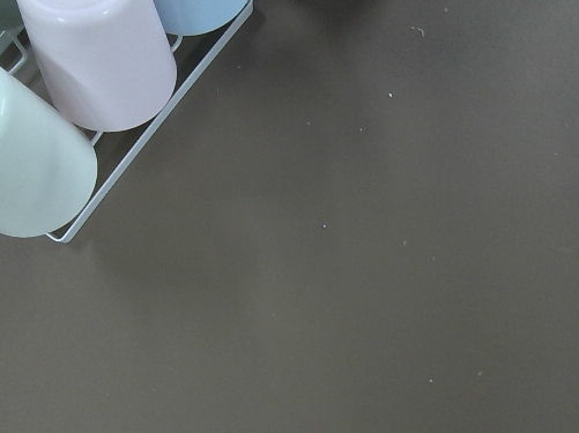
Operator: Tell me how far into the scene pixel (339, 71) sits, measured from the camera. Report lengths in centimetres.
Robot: 41.2 cm.
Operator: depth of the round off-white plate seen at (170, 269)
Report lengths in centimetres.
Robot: There isn't a round off-white plate in this view.
